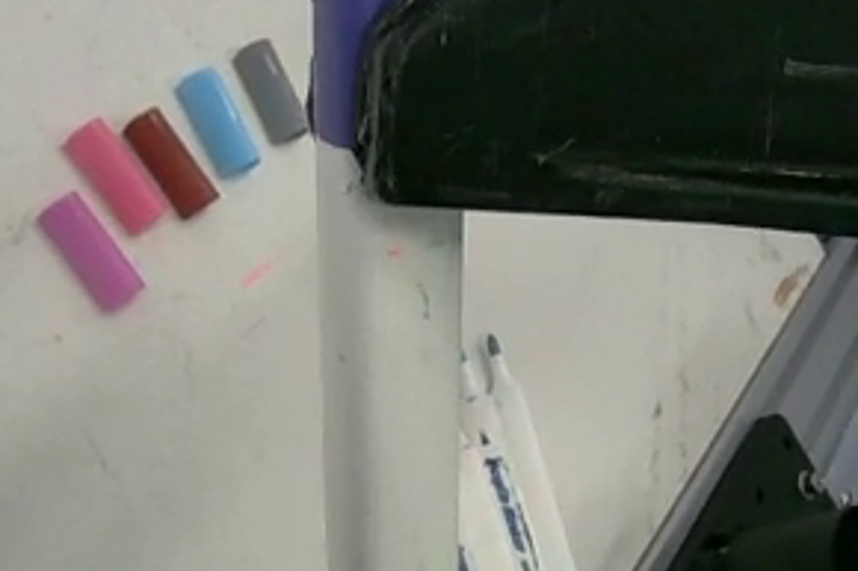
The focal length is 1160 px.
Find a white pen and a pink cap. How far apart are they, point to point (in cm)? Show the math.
White pen: at (510, 400), depth ≈ 39.5 cm
Pink cap: at (96, 149), depth ≈ 30.4 cm
Gap in the image plane ≈ 12.8 cm
Depth gap = 39.5 - 30.4 = 9.1 cm
Total distance = sqrt(gap in the image plane^2 + depth gap^2) = sqrt(12.8^2 + 9.1^2) = 15.7 cm
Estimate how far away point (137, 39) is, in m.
0.33
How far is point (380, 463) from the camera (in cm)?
10.3
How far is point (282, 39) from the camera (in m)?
0.37
